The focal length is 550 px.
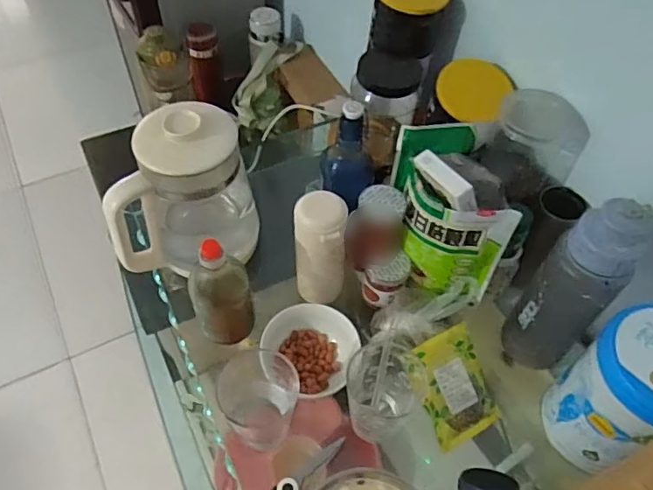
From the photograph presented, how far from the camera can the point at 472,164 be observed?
67.1cm

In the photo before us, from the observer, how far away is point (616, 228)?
1.717 feet

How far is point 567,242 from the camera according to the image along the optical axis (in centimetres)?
57.4

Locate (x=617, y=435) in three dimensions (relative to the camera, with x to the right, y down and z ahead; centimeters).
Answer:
(29.8, 19.5, 56.2)

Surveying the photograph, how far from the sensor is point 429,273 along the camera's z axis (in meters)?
0.732

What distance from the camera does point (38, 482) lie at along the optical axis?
3.715 ft

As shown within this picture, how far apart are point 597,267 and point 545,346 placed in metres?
0.185

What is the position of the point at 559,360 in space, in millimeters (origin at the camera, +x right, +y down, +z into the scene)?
(306, 152, 719)

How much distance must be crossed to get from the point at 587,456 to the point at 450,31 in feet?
1.947

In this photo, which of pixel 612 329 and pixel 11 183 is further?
pixel 11 183

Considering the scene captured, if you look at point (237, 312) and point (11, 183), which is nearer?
point (237, 312)

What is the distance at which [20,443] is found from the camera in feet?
3.867

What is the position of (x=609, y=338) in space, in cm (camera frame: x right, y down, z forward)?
(28.5, 9.4, 55.2)

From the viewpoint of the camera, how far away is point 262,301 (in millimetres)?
915

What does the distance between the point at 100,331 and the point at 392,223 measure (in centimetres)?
92.5

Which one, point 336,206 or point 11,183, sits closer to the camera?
point 336,206

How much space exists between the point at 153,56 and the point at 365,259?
64.3cm

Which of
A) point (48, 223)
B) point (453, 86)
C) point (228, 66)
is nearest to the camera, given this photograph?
point (453, 86)

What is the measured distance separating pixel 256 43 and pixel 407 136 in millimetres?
734

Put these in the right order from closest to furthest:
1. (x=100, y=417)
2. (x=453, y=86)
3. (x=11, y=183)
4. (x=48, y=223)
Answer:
(x=453, y=86) → (x=100, y=417) → (x=48, y=223) → (x=11, y=183)

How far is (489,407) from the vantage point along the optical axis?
0.685 metres

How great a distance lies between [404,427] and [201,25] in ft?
3.014

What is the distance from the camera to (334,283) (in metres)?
0.735
